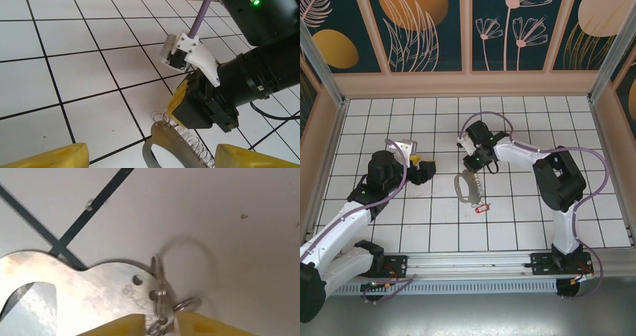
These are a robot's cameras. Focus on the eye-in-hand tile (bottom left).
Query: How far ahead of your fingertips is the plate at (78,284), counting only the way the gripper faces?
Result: 1.4 inches
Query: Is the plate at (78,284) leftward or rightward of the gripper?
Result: left
